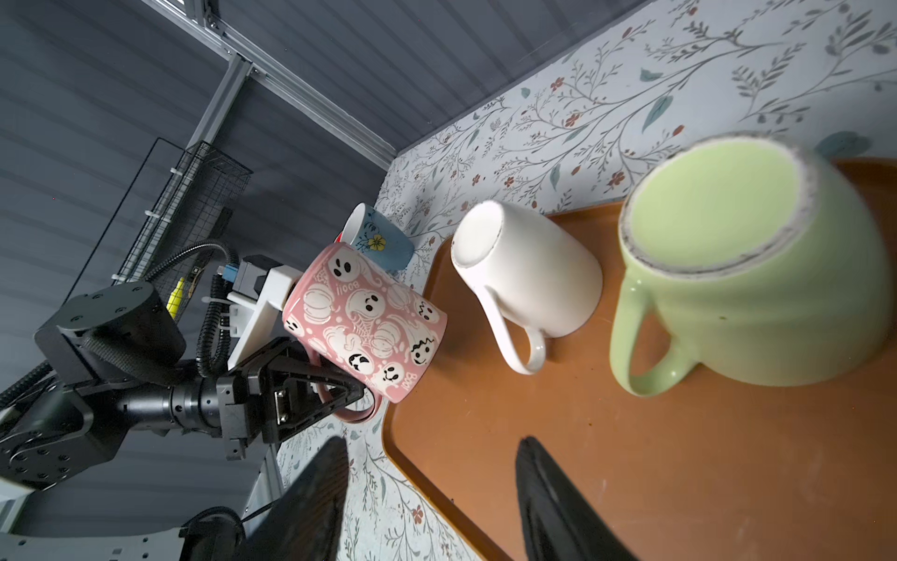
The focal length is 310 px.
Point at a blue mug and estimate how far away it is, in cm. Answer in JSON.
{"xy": [372, 234], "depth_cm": 46.9}
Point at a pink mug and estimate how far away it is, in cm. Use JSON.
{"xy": [356, 318], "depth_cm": 24.3}
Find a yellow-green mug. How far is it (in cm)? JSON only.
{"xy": [758, 267], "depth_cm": 9.9}
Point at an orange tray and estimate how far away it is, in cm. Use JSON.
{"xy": [724, 468], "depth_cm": 15.8}
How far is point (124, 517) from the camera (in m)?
0.62
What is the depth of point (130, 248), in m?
0.60
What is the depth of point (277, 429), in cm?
25.9
